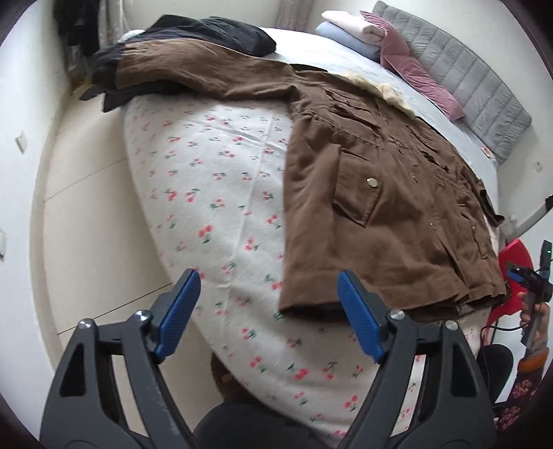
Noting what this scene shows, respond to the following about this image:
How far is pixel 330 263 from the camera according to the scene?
0.210 meters

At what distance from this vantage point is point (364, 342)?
0.073 metres

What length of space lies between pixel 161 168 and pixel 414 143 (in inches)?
21.29

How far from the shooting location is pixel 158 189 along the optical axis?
0.231 m

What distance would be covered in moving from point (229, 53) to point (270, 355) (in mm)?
556

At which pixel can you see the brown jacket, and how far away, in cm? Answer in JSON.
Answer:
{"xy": [376, 194], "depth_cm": 29.1}

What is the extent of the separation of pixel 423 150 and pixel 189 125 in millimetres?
527

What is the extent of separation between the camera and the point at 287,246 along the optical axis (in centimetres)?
21.8

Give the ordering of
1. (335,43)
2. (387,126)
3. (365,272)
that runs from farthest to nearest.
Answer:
(335,43) → (387,126) → (365,272)

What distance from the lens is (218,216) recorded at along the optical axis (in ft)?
0.753

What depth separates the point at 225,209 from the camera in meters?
0.236

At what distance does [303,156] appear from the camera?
28.8 cm

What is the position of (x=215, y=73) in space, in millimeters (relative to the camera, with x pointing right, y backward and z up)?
(-109, -350, 293)

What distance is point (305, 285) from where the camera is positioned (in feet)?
0.621

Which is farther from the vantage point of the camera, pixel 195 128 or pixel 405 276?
pixel 195 128

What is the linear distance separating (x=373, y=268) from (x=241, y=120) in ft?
0.996

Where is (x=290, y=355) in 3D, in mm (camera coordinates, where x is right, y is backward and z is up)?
(20, -167, -127)

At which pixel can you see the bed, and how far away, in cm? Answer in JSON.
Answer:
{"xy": [214, 194], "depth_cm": 24.3}

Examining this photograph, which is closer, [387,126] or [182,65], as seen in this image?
[182,65]
